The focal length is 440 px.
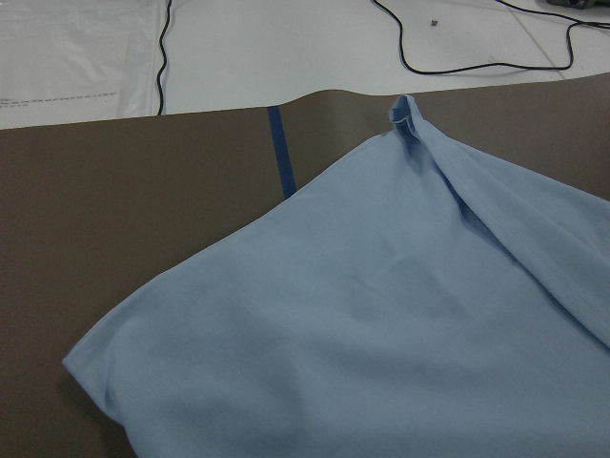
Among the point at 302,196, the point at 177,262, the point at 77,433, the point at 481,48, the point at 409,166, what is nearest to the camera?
the point at 77,433

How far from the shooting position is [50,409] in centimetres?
24.0

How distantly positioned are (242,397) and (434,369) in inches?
4.39

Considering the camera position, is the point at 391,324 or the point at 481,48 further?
the point at 481,48

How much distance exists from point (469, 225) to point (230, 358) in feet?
0.622

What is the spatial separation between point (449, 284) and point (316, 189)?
0.380 feet

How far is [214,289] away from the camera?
0.931 ft

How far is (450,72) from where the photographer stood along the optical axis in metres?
0.593

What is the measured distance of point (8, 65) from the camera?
56.3 centimetres

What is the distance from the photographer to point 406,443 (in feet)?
0.777

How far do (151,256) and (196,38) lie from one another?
1.393 feet

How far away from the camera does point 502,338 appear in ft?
0.891

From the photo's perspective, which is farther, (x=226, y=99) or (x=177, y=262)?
(x=226, y=99)

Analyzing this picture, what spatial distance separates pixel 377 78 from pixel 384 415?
45.2 centimetres

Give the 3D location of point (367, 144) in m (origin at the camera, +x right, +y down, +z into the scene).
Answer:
(0.050, -0.070, 0.359)

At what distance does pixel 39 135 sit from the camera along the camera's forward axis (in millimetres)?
354

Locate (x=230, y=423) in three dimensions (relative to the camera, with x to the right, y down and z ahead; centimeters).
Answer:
(-4.1, 10.3, 23.9)

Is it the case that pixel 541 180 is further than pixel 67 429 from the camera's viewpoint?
Yes

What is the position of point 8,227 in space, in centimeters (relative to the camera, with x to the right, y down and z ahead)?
(-20.5, -0.3, 30.5)

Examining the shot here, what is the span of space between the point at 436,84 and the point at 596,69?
237 mm

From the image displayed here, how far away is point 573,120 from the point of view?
1.267 feet

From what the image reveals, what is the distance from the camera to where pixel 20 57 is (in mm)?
571

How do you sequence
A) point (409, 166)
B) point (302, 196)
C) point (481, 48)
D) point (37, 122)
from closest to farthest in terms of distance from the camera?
point (302, 196) < point (409, 166) < point (37, 122) < point (481, 48)
